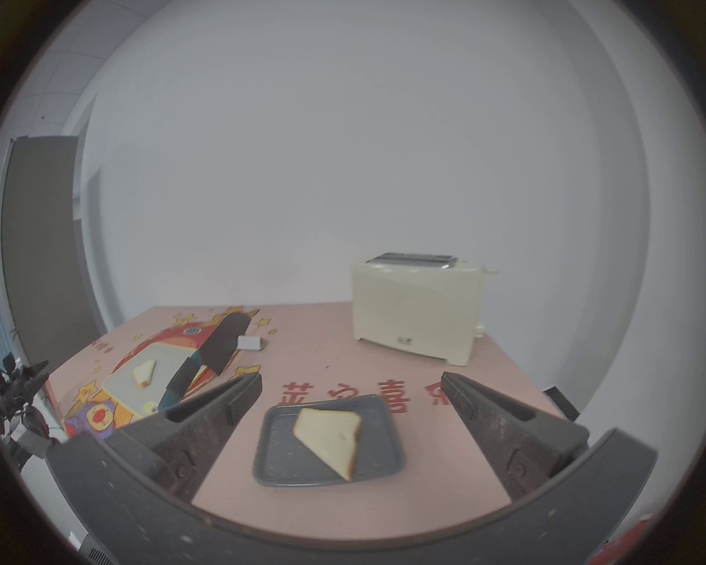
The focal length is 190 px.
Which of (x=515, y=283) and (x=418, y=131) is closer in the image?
(x=418, y=131)

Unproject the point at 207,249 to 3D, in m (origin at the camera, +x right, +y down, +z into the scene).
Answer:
(-0.470, -0.109, 0.534)

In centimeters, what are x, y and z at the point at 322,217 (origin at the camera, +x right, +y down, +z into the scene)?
(-8.0, -18.8, 52.6)

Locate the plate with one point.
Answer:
[280, 457]

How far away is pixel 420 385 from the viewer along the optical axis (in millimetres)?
278

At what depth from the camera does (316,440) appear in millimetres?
183

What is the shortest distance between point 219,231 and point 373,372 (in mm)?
591

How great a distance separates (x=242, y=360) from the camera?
36.6 cm

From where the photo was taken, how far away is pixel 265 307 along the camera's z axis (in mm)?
602

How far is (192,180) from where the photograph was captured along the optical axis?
1.546 ft

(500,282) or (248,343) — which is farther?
(500,282)

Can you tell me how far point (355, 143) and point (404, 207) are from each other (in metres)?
0.236

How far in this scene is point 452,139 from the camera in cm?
47.2

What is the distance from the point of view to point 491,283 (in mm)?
594

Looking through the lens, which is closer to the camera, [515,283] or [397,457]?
[397,457]

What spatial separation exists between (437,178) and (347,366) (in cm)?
56.8

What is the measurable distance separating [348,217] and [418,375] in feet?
1.420

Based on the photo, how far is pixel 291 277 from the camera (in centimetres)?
56.6
